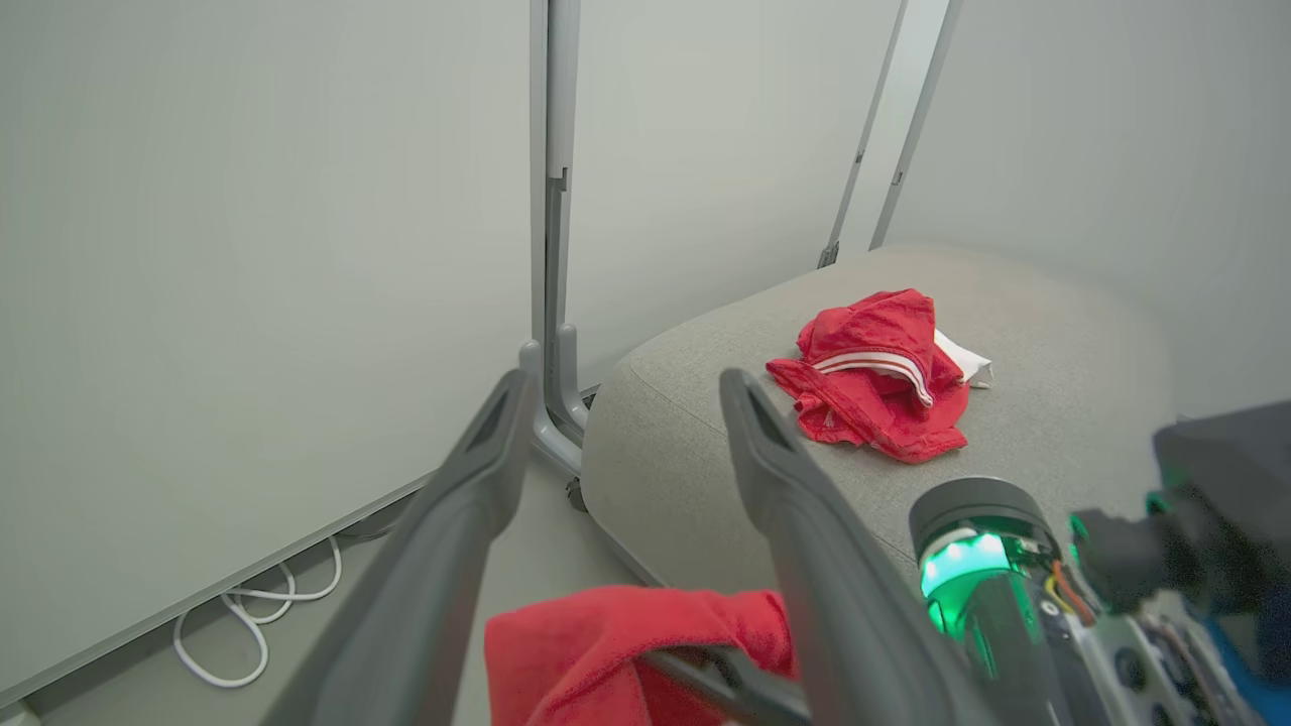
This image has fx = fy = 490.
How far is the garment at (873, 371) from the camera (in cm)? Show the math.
True span ≈ 17.1 cm
Edge pixels: (819, 315), (948, 450)
Span in pixels = √((948 − 819)² + (450 − 315)²) = 187 px
Distance from the camera = focal length × true span / span in pixels = 490 × 17.1 / 187 = 44.8 cm
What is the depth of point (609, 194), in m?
0.783
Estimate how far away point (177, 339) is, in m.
0.440
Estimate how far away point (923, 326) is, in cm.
46.4
